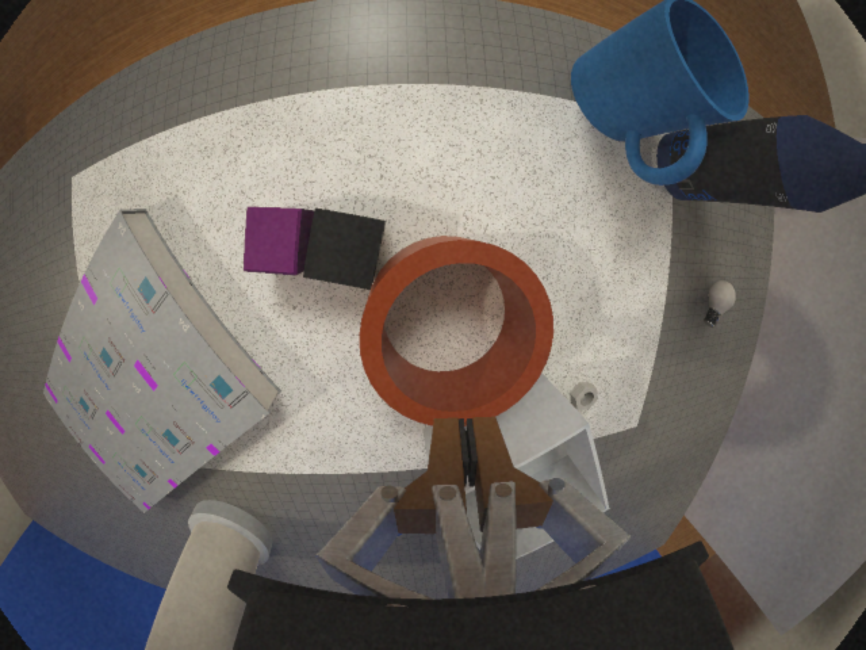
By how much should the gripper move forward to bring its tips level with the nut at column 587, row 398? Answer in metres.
Along the gripper's pointing direction, the nut at column 587, row 398 lies ahead of the fingertips by 0.099 metres.

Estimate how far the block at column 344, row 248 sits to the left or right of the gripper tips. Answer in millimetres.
The lateral move that lines the hand up with the block at column 344, row 248 is 53 millimetres left.

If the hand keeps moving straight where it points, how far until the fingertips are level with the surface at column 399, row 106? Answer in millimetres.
Along where the gripper points, the separation between its tips and the surface at column 399, row 106 is 108 millimetres.

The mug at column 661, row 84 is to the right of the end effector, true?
Yes.

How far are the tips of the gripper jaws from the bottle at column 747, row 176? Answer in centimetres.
The bottle at column 747, row 176 lies roughly 21.3 centimetres from the fingertips.

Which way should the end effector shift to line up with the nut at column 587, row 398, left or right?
With respect to the fingers, the nut at column 587, row 398 is located on the right.

